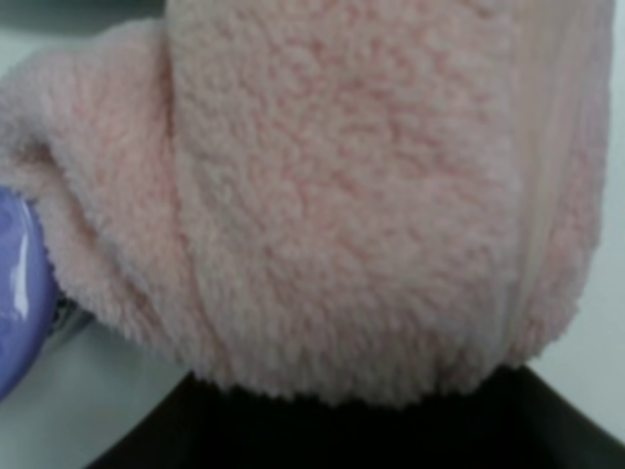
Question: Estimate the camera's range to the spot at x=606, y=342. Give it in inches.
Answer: The camera is 7.4 in from the spot at x=606, y=342.

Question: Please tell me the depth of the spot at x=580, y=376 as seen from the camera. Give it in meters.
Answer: Roughly 0.187 m from the viewpoint.

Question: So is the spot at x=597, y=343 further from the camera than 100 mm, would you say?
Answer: Yes

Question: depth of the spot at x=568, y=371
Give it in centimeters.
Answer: Depth: 18.7 cm.

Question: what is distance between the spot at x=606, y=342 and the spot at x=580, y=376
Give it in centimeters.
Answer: About 1.4 cm apart.

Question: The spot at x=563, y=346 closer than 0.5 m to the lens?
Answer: Yes

